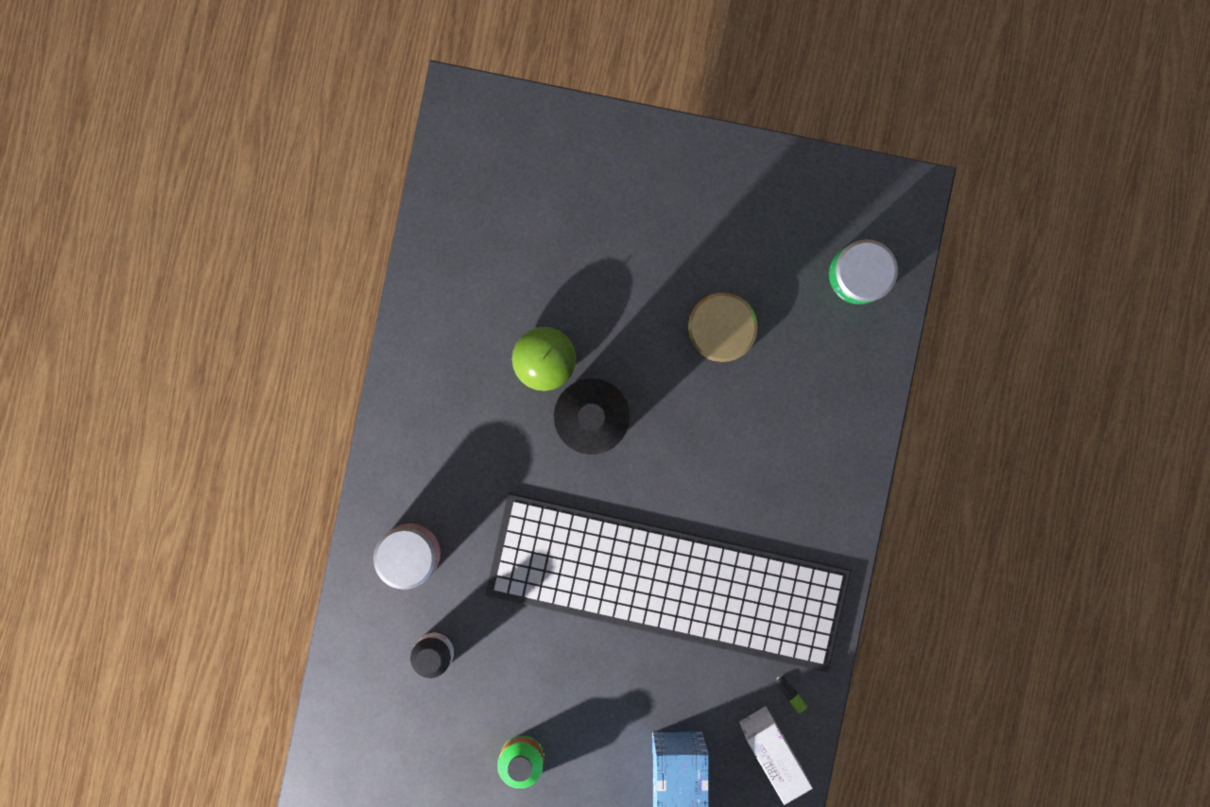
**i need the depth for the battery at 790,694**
3.4 m

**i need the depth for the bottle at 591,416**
3.1 m

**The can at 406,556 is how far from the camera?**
3.3 m

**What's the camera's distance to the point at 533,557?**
3.4 m

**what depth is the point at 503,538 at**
3.4 m

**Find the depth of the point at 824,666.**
3.4 m

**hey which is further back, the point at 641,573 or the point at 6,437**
the point at 6,437

